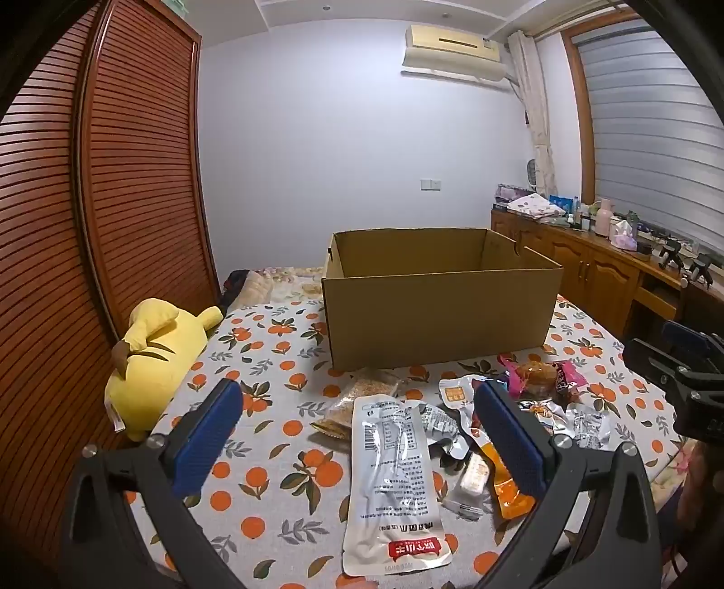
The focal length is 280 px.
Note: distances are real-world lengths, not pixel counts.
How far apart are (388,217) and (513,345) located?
1.985 meters

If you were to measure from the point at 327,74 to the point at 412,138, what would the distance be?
2.852ft

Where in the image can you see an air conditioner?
(452, 47)

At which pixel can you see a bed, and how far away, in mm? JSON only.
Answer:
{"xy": [280, 362], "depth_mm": 356}

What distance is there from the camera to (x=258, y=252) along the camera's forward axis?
7.197ft

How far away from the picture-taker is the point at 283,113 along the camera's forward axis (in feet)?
5.687

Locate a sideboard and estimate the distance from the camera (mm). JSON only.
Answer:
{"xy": [588, 262], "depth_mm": 1165}

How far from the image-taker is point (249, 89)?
160.1cm

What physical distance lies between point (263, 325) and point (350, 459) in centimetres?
29.5

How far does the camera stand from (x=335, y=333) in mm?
309

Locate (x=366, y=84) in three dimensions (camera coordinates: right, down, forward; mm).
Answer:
(47, -1682, 1690)

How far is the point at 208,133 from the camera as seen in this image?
170.9 centimetres

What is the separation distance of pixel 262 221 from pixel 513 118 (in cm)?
240.9

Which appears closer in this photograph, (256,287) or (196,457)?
(196,457)

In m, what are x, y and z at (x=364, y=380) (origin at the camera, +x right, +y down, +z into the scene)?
(0.005, 0.085, 0.291)

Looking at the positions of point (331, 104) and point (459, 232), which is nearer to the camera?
point (459, 232)

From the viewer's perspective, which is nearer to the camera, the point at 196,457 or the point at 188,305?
the point at 196,457

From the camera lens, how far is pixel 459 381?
275 mm

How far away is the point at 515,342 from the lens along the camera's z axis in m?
0.335

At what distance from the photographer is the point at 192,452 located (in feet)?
0.207

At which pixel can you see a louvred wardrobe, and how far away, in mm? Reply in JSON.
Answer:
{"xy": [135, 181], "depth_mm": 613}
